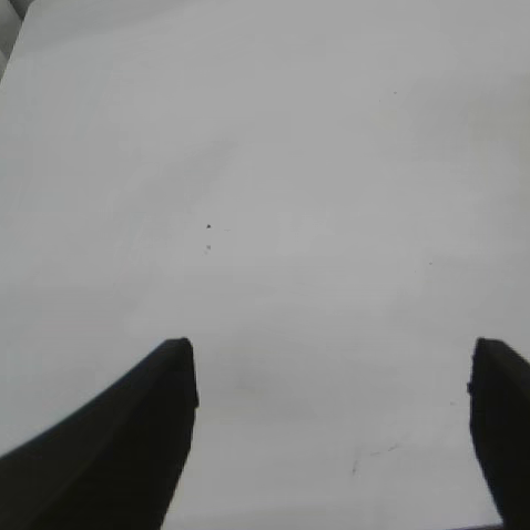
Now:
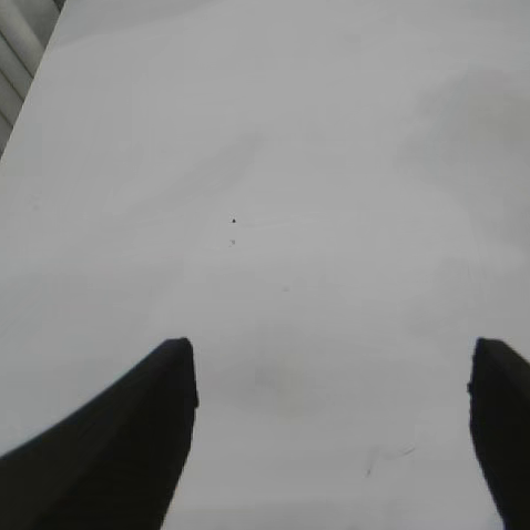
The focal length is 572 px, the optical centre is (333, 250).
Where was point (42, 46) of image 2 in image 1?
[5, 55]
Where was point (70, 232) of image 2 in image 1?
[42, 244]
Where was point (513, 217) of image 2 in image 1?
[487, 210]
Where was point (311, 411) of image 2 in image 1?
[295, 412]
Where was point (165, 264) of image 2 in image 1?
[141, 272]
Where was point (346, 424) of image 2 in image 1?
[331, 422]
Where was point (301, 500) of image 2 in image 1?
[289, 501]
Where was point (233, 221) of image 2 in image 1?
[210, 225]
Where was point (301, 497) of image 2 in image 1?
[288, 498]
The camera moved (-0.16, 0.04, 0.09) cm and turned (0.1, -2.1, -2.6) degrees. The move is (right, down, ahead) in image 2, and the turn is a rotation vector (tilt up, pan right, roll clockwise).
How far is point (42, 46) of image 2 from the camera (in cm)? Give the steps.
In image 1: (5, 55)
Lens distortion: small
Corrected for the turn = (5, 55) rotated by (-0.1, 2.1, 2.6) degrees = (41, 46)
Disparity in x = 41 - 42 = -1 px, too small to triangulate
Depth: about 62.4 cm
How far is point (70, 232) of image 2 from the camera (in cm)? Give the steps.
In image 1: (42, 244)
Lens distortion: small
Corrected for the turn = (42, 244) rotated by (-0.1, 2.1, 2.6) degrees = (68, 233)
Disparity in x = 68 - 70 = -2 px, too small to triangulate
Depth: about 43.8 cm
